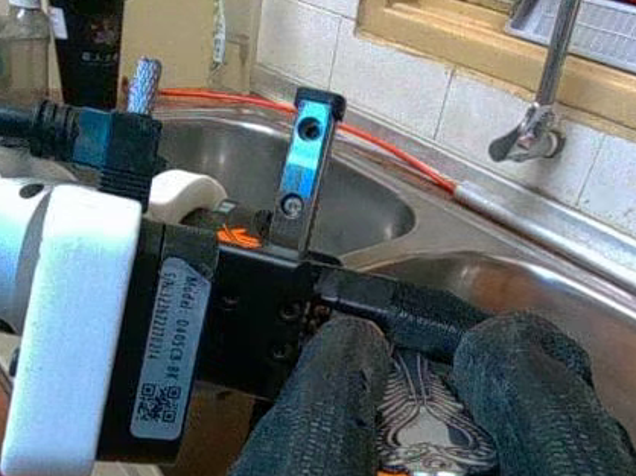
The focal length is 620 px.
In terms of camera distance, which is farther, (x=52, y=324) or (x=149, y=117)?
(x=149, y=117)

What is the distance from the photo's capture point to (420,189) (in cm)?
65.1

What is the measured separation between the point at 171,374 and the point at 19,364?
0.090 ft

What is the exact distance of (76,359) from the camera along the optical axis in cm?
10.4

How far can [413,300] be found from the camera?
0.163 metres

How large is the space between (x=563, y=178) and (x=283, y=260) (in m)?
0.507

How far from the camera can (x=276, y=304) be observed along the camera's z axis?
0.501 ft

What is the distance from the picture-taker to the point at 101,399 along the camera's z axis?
106mm

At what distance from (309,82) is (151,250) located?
2.496ft

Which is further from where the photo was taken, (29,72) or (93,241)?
(29,72)

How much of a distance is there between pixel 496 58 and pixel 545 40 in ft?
0.170

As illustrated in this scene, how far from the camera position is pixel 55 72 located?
0.727 meters

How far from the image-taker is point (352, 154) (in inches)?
28.08

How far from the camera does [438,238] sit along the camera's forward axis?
0.547 meters

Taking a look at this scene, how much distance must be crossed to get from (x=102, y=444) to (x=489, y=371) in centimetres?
7.9

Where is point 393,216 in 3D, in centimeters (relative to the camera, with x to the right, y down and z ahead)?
(7.7, -2.1, 62.4)

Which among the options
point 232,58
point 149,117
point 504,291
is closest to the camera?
point 149,117

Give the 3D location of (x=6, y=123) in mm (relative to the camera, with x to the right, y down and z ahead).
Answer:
(-72, -26, 150)

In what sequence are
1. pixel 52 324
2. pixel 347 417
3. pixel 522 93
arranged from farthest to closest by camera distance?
pixel 522 93
pixel 52 324
pixel 347 417

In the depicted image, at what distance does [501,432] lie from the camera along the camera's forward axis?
71 millimetres

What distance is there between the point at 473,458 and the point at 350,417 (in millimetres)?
17

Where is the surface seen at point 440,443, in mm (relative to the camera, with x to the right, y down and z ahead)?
(16, 27, 79)

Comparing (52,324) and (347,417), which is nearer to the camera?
(347,417)
